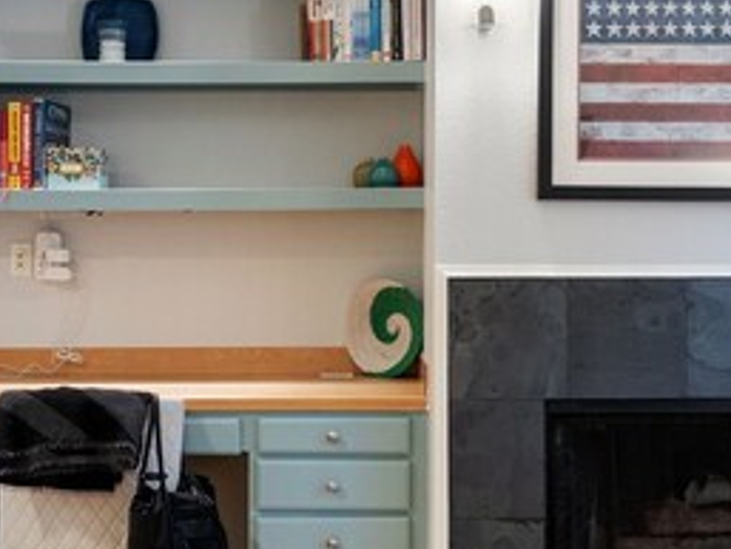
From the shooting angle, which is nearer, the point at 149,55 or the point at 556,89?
the point at 556,89

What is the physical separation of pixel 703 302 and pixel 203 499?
4.58 feet

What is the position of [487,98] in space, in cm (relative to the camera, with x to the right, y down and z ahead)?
(32, -47, 274)

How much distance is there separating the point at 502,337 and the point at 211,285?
3.72 ft

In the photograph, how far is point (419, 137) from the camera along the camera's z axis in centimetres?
342

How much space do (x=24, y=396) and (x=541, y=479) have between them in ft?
4.40

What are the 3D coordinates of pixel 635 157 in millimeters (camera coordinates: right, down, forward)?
(711, -307, 2729)

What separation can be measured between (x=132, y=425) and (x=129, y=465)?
10cm

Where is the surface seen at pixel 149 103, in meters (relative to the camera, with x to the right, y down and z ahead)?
(-0.71, -0.56, 3.42)

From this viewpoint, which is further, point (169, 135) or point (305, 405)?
point (169, 135)

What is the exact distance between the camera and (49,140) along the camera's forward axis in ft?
10.7

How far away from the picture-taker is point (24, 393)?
2635mm

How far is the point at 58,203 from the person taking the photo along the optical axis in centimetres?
314

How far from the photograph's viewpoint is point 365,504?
114 inches

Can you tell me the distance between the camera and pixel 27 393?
263 centimetres

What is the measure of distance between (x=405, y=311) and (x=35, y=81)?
1327 mm

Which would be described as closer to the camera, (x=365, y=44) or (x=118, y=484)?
(x=118, y=484)

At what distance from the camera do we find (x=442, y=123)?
2.76 m

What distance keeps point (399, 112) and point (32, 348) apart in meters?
1.43

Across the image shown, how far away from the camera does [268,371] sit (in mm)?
3429

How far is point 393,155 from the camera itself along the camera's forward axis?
335 centimetres
